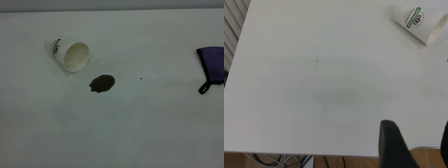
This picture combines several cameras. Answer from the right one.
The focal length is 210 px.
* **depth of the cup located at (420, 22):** 529 mm
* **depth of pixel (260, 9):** 628 mm
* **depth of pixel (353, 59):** 553 mm
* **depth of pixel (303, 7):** 632 mm
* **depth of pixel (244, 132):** 468 mm
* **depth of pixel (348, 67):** 542 mm
